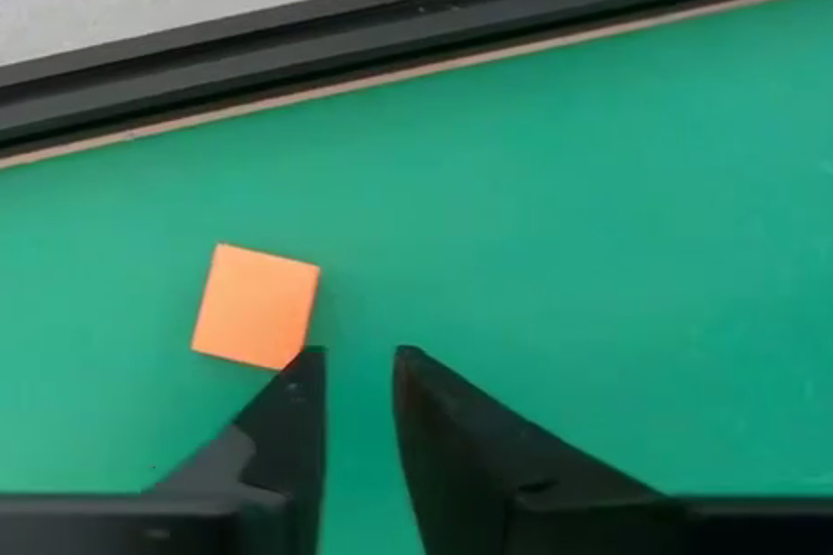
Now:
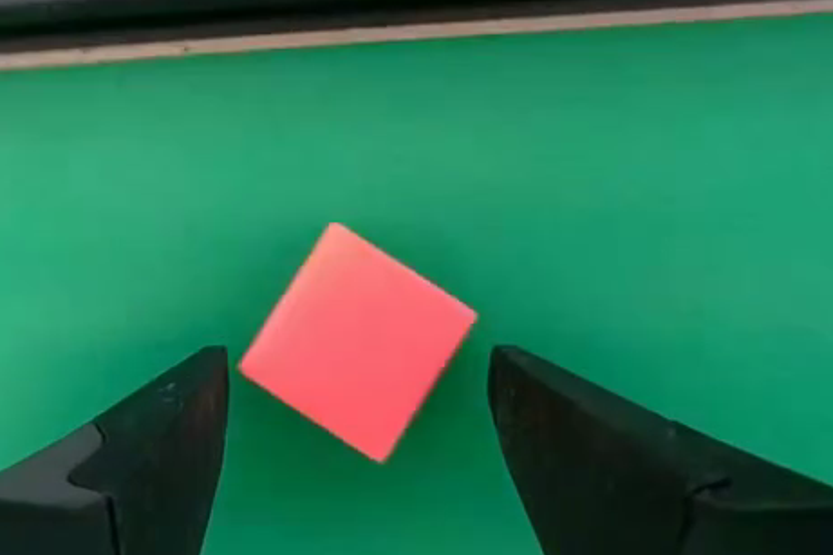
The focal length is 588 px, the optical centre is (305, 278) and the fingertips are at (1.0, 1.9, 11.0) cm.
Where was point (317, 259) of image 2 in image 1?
[215, 267]
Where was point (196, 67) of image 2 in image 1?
[141, 145]
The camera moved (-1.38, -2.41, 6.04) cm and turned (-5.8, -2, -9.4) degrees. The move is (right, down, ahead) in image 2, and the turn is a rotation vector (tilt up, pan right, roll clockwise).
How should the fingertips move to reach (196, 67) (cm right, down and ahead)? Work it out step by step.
Match in image 1: (141, 145)
Lens distortion: small
Corrected for the turn = (141, 145) rotated by (5.8, 2, 9.4) degrees = (187, 58)
Parallax in x = 187 - 196 = -9 px, too small to triangulate
Depth: about 11.2 cm
Right of the camera = (x - centre x) * depth / focal length = (196 - 305) * 11.2 / 588 = -2.1 cm
Down from the camera = (y - centre y) * depth / focal length = (67 - 278) * 11.2 / 588 = -4.0 cm
From the fingertips = (right, down, depth) - fingertips = (-2.1, -4.0, 11.2) - (1.0, 1.9, 11.0) = (-3.1, -5.9, 0.2) cm
Between the fingers? no
